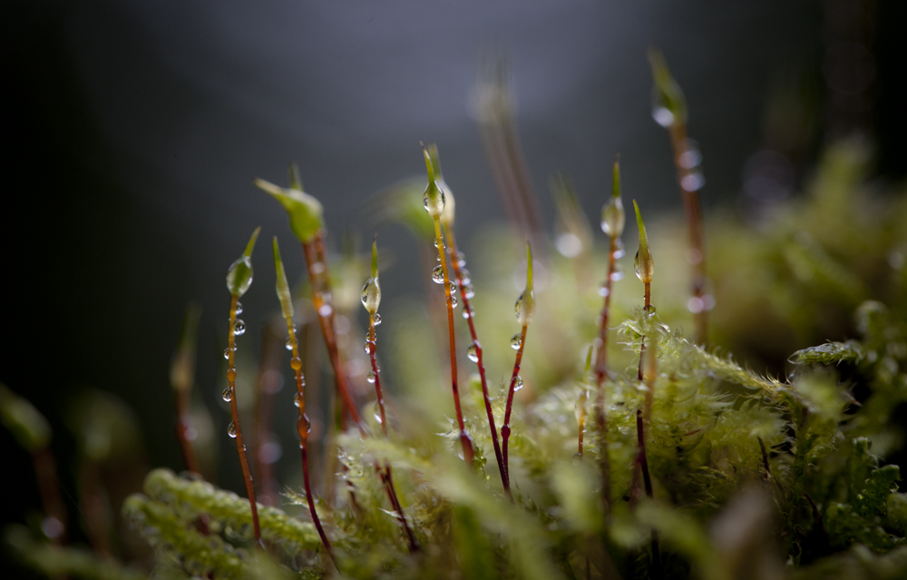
[request] Let me know the length of the thin stalk at pixel (603,373). Answer in a sentence.
[reply] I make the thin stalk at pixel (603,373) about 1.1 centimeters.
